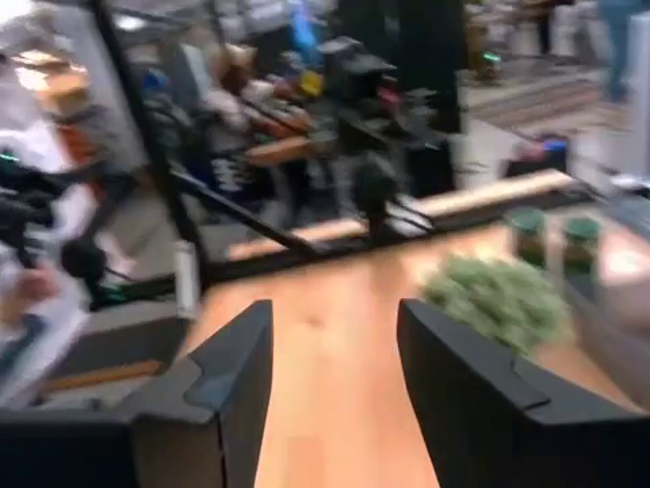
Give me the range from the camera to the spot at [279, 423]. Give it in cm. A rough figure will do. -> The camera is 51 centimetres from the spot at [279, 423].
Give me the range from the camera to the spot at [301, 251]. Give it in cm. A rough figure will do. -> The camera is 89 centimetres from the spot at [301, 251].
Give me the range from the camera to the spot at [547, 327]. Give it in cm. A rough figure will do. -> The camera is 43 centimetres from the spot at [547, 327].
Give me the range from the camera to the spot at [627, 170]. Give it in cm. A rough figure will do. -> The camera is 305 centimetres from the spot at [627, 170].
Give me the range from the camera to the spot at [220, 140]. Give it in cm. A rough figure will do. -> The camera is 261 centimetres from the spot at [220, 140].
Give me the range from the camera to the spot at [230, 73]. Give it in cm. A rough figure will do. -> The camera is 271 centimetres from the spot at [230, 73].
